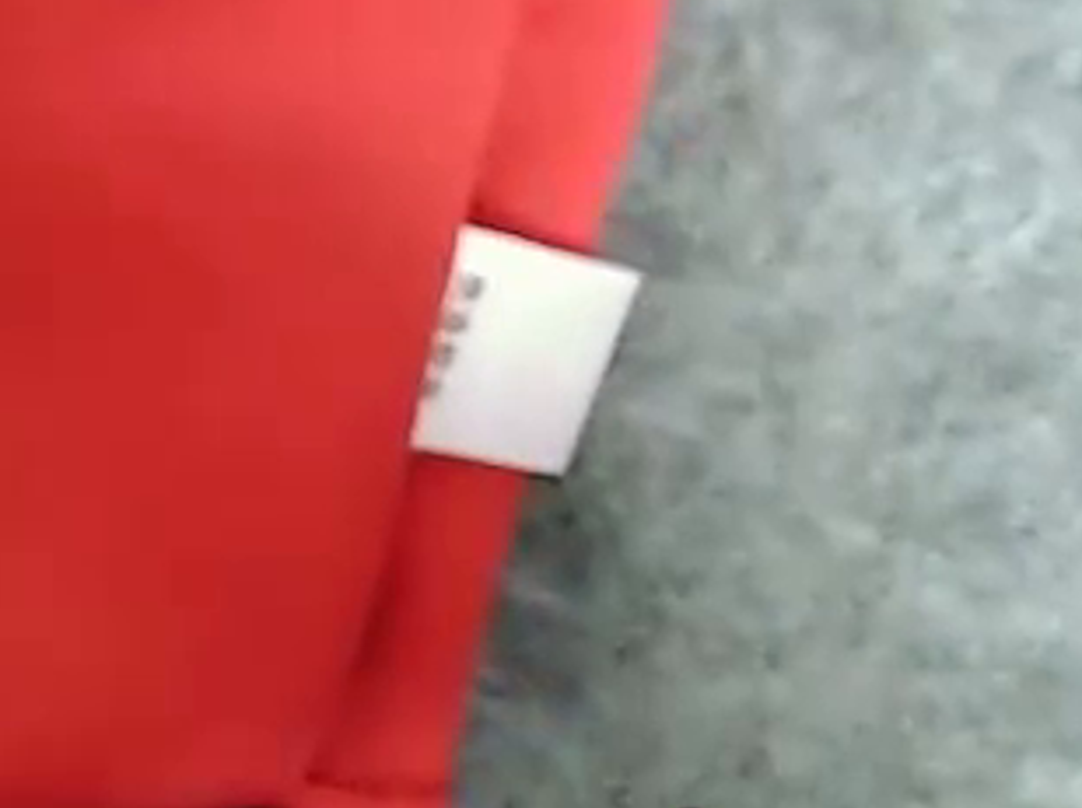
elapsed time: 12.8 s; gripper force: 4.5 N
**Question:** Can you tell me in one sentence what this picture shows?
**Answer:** A close-up of a smooth red item with a white tag on its edge, lying on a mottled grey surface.

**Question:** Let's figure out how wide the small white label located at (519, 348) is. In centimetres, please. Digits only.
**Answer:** 1.2

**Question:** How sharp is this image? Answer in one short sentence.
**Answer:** It is blurry and low in detail.

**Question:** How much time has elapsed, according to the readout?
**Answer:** 12.8 seconds

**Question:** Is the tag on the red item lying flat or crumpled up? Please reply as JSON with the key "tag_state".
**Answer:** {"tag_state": "flat"}

